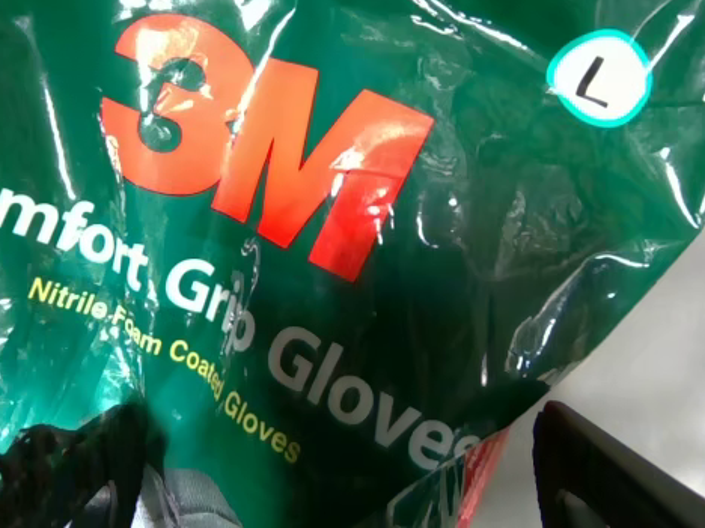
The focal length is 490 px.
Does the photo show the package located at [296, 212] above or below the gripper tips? Above.
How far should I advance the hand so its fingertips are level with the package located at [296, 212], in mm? 27
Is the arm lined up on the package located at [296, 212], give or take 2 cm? No.
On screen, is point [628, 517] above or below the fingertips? Below.
